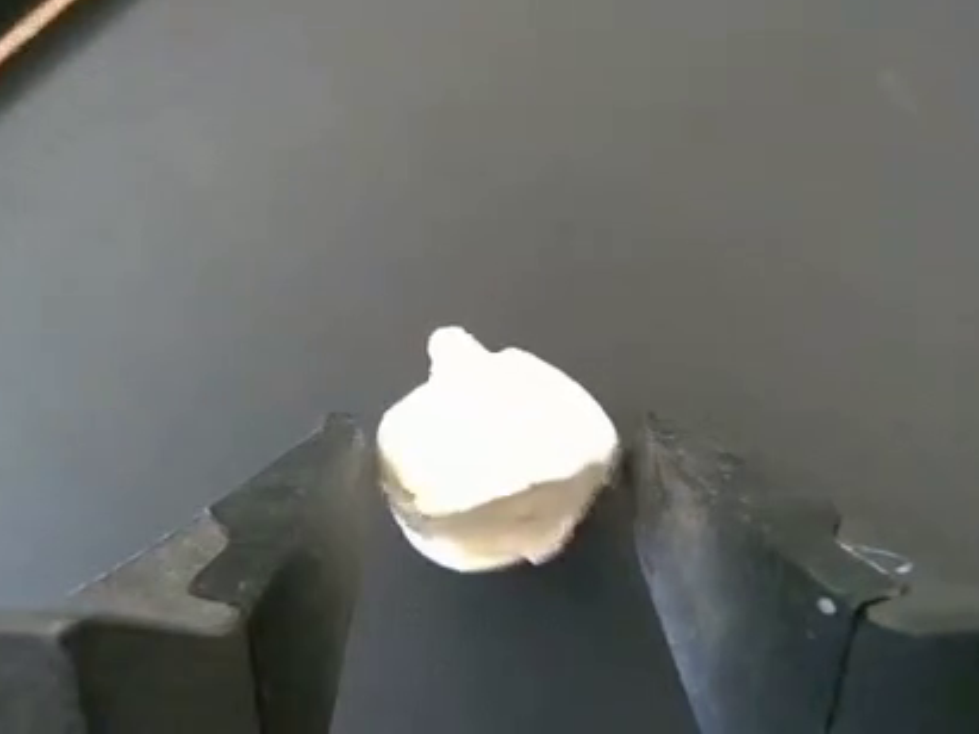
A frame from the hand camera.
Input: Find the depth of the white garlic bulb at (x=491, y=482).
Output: Approx. 10.3 centimetres
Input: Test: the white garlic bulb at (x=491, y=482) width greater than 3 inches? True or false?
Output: False
